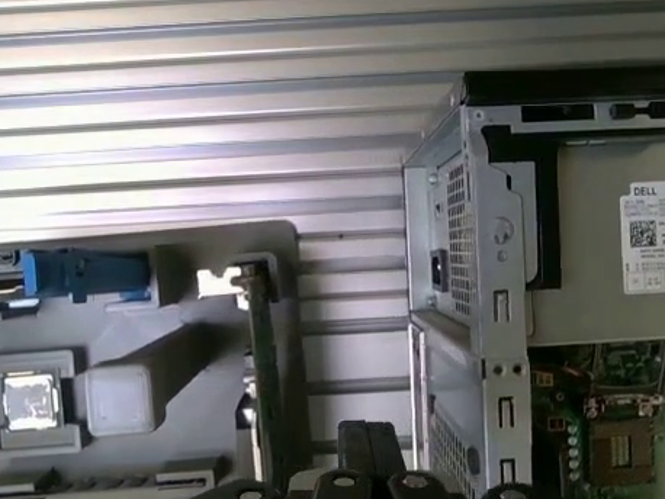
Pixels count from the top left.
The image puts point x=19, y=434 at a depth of 0.35 m.
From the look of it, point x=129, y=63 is 0.37 m from the camera.
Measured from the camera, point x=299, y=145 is 0.37 m away.
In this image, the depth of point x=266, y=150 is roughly 0.37 m.
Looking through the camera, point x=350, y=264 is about 0.37 m away.
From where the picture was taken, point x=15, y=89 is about 0.37 m away.
